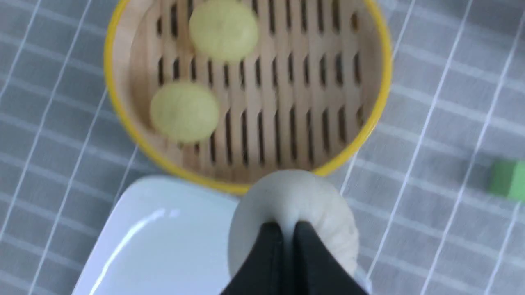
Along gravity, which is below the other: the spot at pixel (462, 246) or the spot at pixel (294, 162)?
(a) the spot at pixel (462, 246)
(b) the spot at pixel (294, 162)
(a) the spot at pixel (462, 246)
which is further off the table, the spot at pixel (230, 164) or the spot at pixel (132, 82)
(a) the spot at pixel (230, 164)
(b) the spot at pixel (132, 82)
(b) the spot at pixel (132, 82)
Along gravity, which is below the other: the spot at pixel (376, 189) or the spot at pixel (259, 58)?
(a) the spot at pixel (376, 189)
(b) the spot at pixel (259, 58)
(a) the spot at pixel (376, 189)
